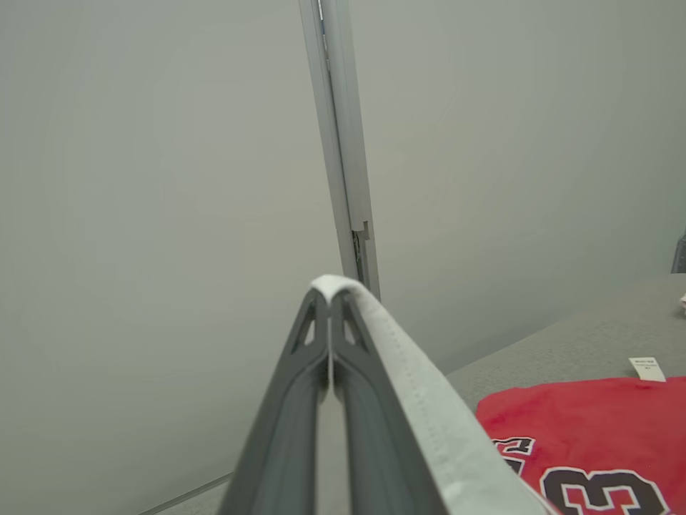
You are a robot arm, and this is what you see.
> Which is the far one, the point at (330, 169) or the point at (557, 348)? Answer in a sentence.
It's the point at (330, 169).
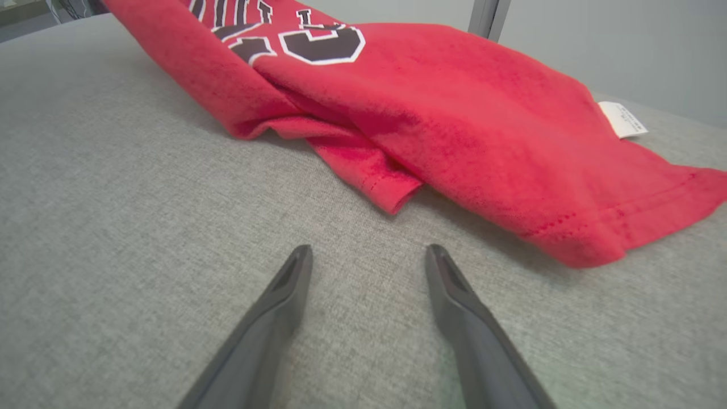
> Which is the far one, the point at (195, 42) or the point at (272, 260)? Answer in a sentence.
It's the point at (195, 42).
